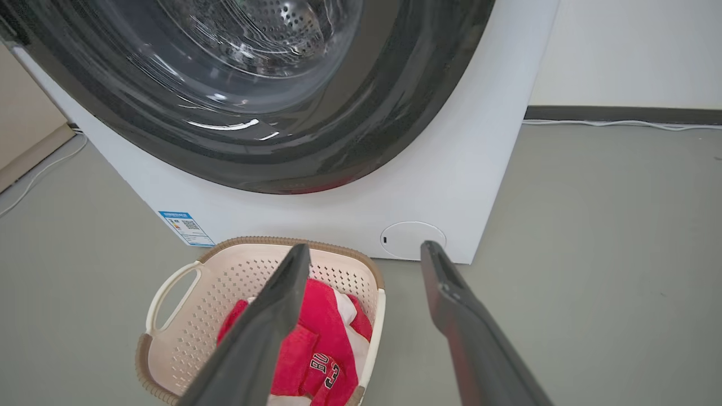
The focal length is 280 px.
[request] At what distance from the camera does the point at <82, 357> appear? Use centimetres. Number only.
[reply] 44.8
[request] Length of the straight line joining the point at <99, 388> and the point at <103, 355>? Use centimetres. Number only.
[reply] 5.3
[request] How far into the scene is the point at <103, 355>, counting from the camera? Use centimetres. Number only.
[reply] 44.6
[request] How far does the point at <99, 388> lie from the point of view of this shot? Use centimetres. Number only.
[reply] 41.3
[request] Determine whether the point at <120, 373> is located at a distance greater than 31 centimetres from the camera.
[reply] yes
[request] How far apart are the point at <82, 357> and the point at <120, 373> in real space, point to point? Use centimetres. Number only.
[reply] 9.5
